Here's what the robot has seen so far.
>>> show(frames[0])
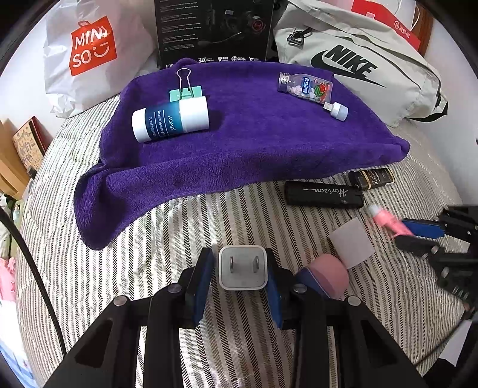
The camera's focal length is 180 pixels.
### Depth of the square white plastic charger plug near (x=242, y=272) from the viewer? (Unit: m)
0.096 m

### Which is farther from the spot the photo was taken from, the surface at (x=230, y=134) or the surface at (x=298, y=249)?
the surface at (x=230, y=134)

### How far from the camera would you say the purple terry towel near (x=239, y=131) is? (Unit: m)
0.178 m

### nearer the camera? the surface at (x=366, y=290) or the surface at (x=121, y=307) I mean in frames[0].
the surface at (x=121, y=307)

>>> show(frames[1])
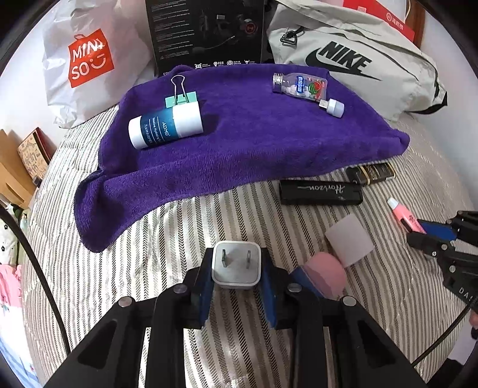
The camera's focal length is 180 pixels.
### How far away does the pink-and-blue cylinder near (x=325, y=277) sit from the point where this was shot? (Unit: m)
0.100 m

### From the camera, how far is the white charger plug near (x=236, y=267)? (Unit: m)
0.097 m

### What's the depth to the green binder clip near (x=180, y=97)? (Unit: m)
0.196 m

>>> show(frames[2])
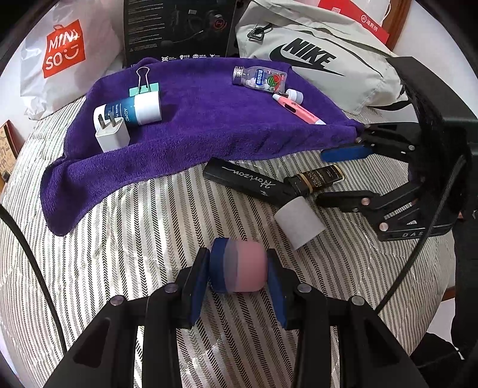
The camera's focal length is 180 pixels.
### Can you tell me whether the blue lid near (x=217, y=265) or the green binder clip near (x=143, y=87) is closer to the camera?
the blue lid

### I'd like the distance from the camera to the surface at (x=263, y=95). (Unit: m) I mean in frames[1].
0.227 m

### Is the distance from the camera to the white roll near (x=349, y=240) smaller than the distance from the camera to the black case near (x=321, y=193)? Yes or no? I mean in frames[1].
yes

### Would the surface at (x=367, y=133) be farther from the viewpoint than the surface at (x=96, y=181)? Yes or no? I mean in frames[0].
yes

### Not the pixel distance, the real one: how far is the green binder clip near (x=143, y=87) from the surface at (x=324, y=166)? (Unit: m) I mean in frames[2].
0.250 m

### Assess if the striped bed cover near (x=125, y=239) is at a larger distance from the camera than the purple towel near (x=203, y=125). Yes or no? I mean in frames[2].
no

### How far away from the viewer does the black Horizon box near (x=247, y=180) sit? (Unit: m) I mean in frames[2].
0.148 m

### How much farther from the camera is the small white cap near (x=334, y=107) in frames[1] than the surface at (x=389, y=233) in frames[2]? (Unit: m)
0.095 m

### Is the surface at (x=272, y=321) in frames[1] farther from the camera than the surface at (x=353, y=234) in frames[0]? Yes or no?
no

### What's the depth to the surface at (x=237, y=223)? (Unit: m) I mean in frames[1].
0.138 m

